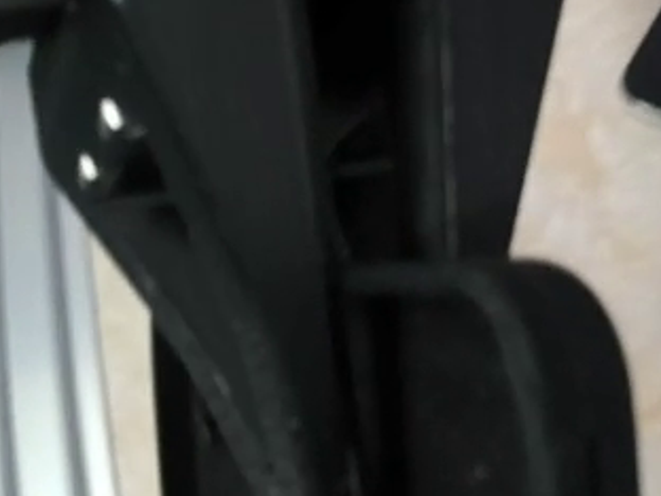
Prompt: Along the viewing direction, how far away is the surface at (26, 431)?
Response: About 38.7 cm from the camera.

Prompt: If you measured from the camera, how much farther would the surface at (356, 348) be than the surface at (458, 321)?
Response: Something like 2.1 cm.

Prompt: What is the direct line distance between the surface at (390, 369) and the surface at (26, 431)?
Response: Roughly 29.2 cm.

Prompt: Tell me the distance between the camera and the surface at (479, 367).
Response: The surface at (479, 367) sits about 10.3 cm away.

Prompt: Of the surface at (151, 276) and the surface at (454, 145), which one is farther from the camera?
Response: I'd go with the surface at (151, 276).

